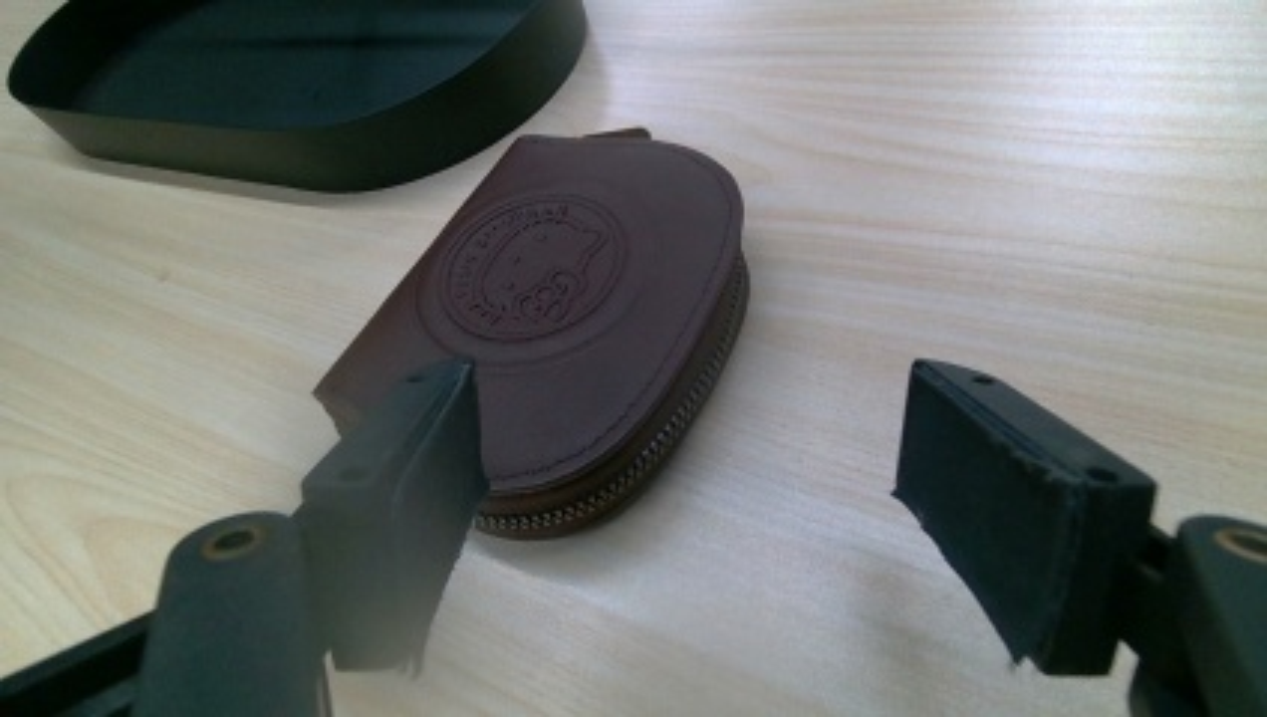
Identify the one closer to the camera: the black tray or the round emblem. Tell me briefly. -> It looks like the round emblem is nearer.
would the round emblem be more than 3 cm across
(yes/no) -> yes
